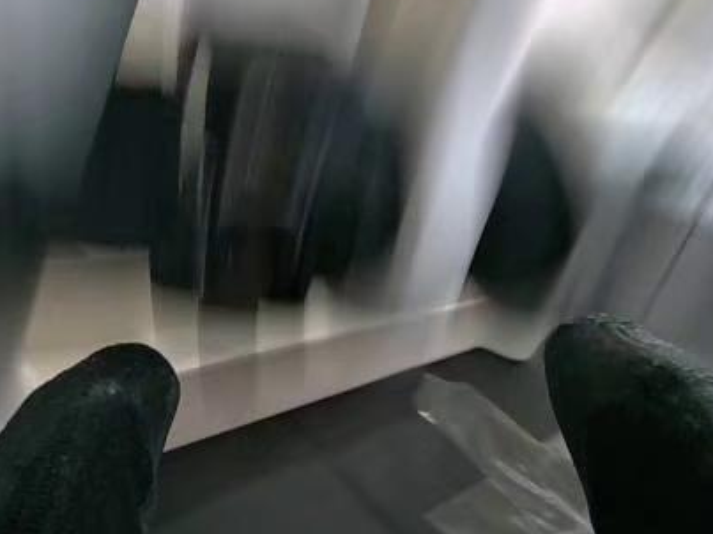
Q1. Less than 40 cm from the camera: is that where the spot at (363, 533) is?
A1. yes

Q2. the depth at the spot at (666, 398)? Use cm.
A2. approx. 7.6 cm

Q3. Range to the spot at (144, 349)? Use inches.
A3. approx. 3.8 in

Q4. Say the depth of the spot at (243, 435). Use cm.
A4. approx. 32.1 cm

